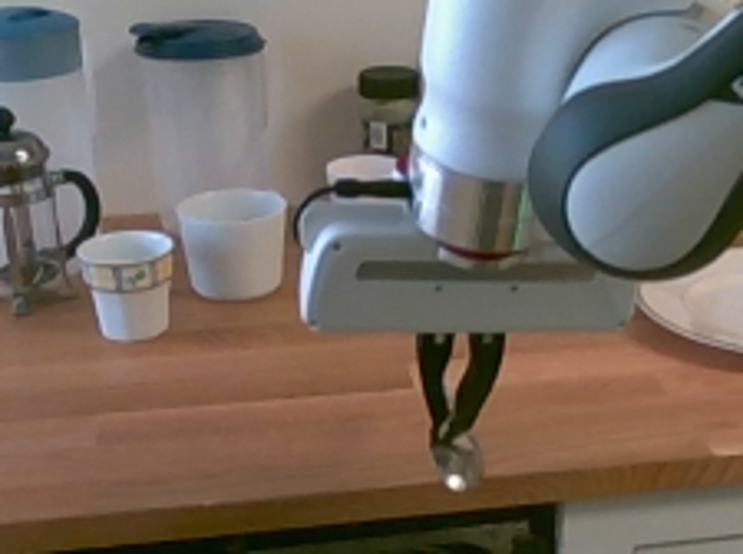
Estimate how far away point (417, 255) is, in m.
0.76
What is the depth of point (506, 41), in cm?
64.9
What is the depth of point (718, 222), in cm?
59.1
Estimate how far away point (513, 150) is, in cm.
69.2
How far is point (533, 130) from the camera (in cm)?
68.7
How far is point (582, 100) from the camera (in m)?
0.60
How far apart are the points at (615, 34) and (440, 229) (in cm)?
14.3
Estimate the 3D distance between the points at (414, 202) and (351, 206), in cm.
3.7
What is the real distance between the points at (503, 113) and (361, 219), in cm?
11.5
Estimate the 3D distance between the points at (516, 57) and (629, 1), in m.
0.06
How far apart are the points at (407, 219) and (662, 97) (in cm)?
21.6
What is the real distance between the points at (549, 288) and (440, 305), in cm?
6.5
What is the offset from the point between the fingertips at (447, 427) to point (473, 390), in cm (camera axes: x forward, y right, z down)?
-3.3, 1.7, -2.5
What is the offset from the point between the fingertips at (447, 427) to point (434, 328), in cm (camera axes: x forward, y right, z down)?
-7.8, -0.8, -6.3
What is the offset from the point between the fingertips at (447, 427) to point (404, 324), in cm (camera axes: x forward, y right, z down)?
-8.3, -2.6, -6.5
